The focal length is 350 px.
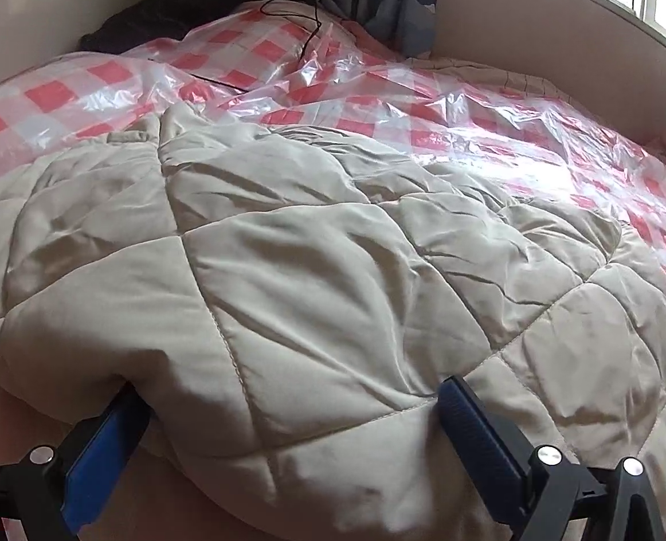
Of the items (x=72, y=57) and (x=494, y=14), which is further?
(x=494, y=14)

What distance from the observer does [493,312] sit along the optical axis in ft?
0.41

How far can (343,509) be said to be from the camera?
0.08 meters

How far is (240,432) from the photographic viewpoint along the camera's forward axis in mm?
86

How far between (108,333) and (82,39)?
0.85 meters

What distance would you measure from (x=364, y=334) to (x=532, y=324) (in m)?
0.07

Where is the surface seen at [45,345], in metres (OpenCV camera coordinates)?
(-0.092, 0.024, 0.084)

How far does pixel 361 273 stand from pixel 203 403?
6.8 centimetres

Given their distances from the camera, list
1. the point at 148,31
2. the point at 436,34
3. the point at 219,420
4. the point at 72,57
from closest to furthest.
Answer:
the point at 219,420, the point at 72,57, the point at 148,31, the point at 436,34

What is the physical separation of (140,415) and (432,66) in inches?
38.10

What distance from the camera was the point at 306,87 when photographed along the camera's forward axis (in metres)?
0.57

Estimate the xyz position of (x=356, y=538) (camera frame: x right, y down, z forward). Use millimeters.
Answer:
(9, 74, 77)

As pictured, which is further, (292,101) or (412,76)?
(412,76)

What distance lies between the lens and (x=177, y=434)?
0.09 m

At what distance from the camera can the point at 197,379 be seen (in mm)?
88

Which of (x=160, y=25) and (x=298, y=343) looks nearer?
(x=298, y=343)

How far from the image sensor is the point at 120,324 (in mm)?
91

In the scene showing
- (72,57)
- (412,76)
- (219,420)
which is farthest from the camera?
(412,76)

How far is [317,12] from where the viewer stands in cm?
69.0

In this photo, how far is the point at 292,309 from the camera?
0.11 metres

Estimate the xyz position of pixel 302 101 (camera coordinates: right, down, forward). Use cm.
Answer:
(-4.5, -28.9, 55.5)

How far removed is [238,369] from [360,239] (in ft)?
0.22

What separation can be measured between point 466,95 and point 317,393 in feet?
2.38
